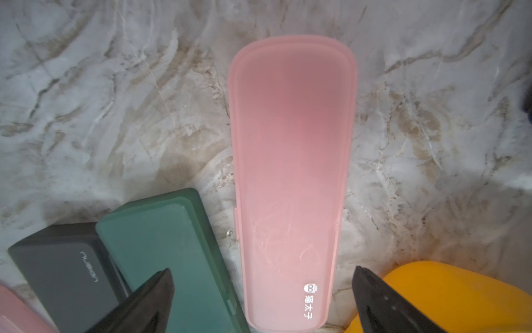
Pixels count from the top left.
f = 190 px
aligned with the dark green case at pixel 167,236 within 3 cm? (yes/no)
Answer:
no
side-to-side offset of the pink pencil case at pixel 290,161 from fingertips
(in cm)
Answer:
1.8 cm right
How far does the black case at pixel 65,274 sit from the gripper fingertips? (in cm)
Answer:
about 16.1 cm
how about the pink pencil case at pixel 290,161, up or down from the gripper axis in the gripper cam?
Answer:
up
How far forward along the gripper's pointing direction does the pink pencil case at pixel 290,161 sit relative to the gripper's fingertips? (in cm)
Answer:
about 5.1 cm
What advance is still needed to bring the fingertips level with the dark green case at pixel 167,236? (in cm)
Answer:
about 3.6 cm
